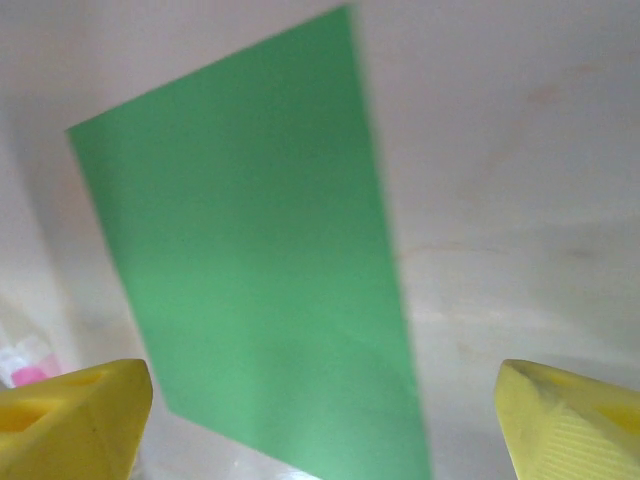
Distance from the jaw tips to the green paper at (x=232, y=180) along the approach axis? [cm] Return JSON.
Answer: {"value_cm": 8.4}
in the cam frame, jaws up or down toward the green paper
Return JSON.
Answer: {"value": "up"}
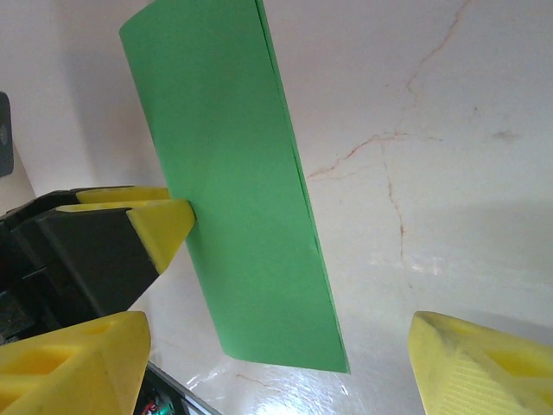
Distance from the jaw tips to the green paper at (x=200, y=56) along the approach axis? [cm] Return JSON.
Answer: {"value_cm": 11.9}
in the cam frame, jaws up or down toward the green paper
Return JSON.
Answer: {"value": "up"}
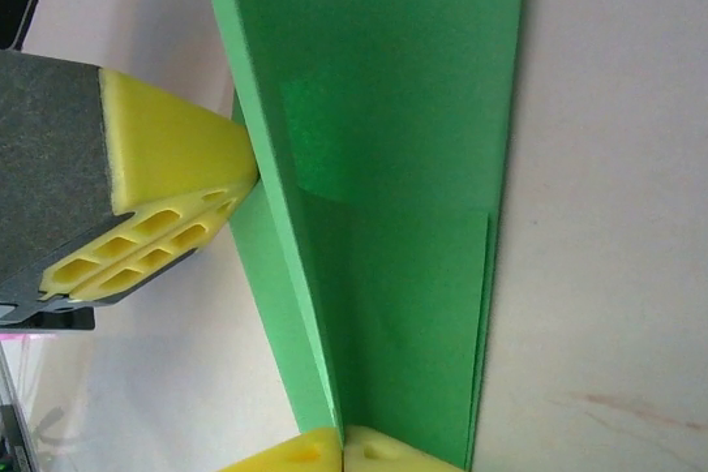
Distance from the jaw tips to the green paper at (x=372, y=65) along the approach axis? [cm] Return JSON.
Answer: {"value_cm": 3.3}
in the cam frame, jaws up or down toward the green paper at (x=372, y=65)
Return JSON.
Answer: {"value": "up"}
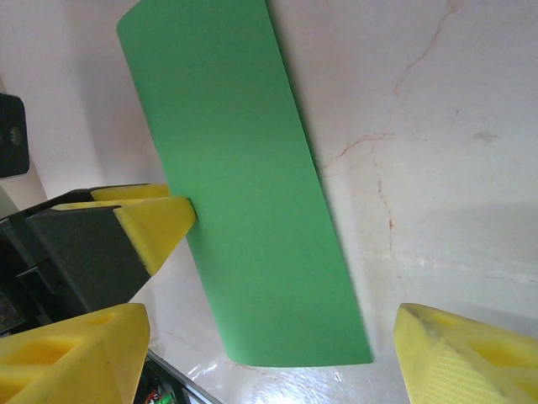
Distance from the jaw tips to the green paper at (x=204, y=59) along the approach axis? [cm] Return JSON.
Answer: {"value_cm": 10.3}
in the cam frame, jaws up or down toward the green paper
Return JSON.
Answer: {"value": "up"}
